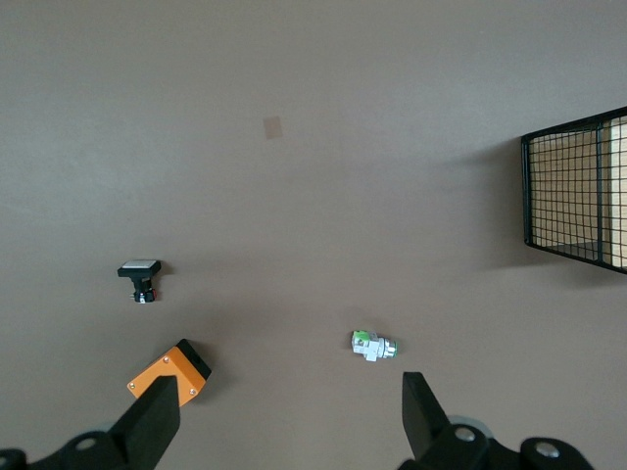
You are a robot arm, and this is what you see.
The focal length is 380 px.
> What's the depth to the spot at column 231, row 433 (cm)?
Approx. 60.8 cm.
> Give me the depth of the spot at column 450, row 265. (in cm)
Approx. 55.5 cm.
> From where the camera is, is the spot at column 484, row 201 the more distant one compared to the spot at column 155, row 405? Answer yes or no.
Yes.
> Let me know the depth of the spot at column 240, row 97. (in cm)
Approx. 52.9 cm.
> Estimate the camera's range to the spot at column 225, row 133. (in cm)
Approx. 53.7 cm.
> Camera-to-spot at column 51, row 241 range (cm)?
Approx. 56.8 cm.
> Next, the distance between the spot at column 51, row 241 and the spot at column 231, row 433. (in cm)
Approx. 40.9 cm.
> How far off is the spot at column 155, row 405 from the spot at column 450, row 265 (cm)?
Approx. 49.6 cm.
